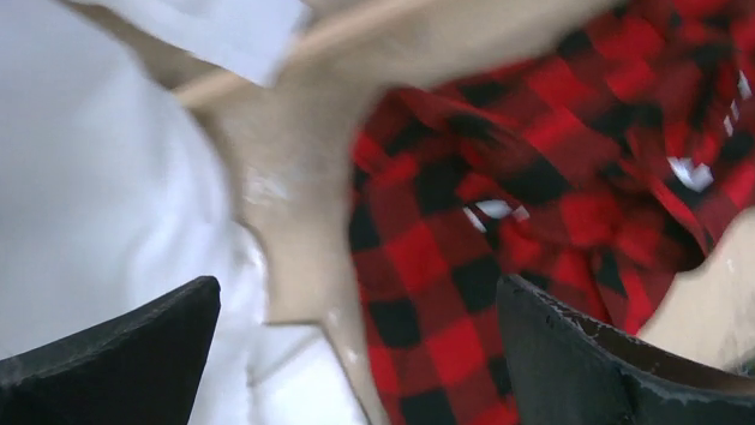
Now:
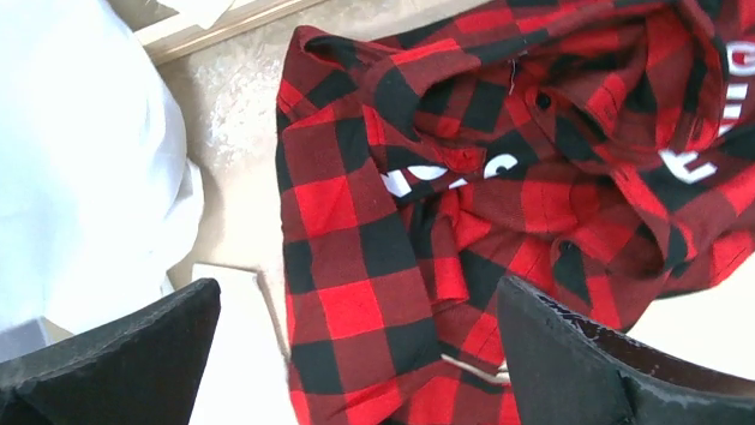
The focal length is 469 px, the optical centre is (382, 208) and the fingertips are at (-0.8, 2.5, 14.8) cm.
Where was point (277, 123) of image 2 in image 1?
[354, 179]
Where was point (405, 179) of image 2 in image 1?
[476, 216]
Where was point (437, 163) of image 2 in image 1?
[499, 197]
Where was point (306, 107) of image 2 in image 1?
[384, 160]
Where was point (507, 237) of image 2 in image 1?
[556, 253]
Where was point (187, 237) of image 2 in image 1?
[253, 305]
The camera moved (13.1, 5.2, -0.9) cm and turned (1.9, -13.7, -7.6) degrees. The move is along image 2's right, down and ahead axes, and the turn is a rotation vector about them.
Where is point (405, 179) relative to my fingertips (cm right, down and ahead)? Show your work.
Same point in image 1: (476, 216)
Lens distortion: small
Without the rotation = (476, 216) rotated by (-1.9, 13.7, 7.6) degrees = (598, 254)
Disparity in x = 598 − 405 = 193 px
Pixels from centre = 598 − 382 = 216 px
Depth = (focal length × move right − pixels from centre × move ahead) ÷ disparity = (469 × 13.1 − 216 × (-0.9)) ÷ 193 = (6143.9 − (-194.4)) ÷ 193 = 6338.3 ÷ 193 = 32.8 cm
Right of the camera = (x − centre x) × depth ÷ focal length = (405 − 382) × 32.8 ÷ 469 = 1.6 cm
Down from the camera = (y − centre y) × depth ÷ focal length = (179 − 208) × 32.8 ÷ 469 = -2.0 cm
From the fingertips = (right, down, depth) − fingertips = (1.6, -2.0, 32.8) − (-0.8, 2.5, 14.8) = (2.4, -4.5, 18.0) cm
Is that point where the fingertips would close? no
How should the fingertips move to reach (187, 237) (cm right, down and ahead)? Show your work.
Same point in image 1: (253, 305)
Lens distortion: small
Without the rotation = (253, 305) rotated by (-1.9, 13.7, 7.6) degrees = (355, 307)
Disparity in x = 355 − 187 = 168 px
Pixels from centre = 355 − 382 = -27 px
Depth = (focal length × move right − pixels from centre × move ahead) ÷ disparity = (469 × 13.1 − (-27) × (-0.9)) ÷ 168 = (6143.9 − 24.3) ÷ 168 = 6119.6 ÷ 168 = 36.4 cm
Right of the camera ≈ -15.3 cm
Down from the camera ≈ 2.3 cm
From the fingertips = (right, down, depth) − fingertips = (-15.3, 2.3, 36.4) − (-0.8, 2.5, 14.8) = (-14.5, -0.2, 21.6) cm
Is that point where the fingertips would close? no
